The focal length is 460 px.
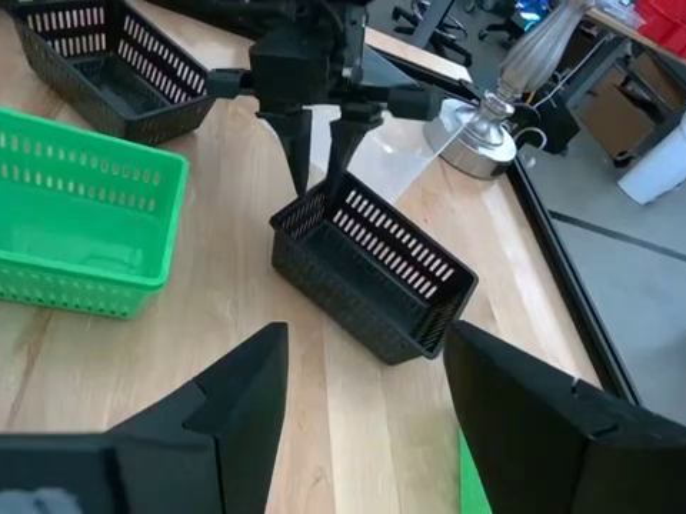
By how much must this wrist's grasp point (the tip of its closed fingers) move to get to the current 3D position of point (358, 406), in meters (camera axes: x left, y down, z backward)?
(-0.005, 0.086, -0.218)

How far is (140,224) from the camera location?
33.9cm

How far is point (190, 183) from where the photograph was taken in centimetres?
39.1

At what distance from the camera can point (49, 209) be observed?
31.3cm

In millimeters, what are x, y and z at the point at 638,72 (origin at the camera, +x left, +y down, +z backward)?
(-2034, -1280, -3278)

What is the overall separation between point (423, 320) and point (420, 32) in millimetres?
2709

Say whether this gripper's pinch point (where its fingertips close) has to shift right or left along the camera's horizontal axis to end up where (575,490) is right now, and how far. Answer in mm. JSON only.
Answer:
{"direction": "right", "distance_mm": 25}

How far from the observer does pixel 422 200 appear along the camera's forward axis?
0.52m

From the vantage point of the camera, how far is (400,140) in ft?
1.92

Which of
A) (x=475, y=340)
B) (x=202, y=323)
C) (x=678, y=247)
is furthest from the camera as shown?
(x=678, y=247)

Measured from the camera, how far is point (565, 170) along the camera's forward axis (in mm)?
2846

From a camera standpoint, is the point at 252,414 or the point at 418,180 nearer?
the point at 252,414

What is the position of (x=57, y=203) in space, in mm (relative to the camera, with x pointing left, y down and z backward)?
(204, -38, -319)

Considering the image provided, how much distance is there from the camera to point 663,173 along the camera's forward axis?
9.263ft

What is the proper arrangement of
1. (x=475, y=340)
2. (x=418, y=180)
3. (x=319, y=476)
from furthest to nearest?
(x=418, y=180)
(x=319, y=476)
(x=475, y=340)

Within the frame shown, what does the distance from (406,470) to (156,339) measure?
7.42 inches

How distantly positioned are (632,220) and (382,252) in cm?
290.2

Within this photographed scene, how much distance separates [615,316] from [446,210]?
1939mm

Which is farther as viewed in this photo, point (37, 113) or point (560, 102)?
point (560, 102)

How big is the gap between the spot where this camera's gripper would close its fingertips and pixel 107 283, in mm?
194

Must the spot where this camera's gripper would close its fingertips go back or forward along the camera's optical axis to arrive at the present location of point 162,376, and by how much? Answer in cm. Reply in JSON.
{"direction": "forward", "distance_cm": 17.2}

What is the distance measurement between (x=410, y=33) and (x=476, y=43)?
0.72 m

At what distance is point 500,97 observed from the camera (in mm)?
580

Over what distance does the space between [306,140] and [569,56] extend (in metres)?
3.35

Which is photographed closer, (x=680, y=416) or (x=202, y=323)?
(x=202, y=323)

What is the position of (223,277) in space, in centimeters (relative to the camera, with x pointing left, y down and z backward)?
(9.1, 1.6, -34.7)

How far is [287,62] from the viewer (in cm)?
27.6
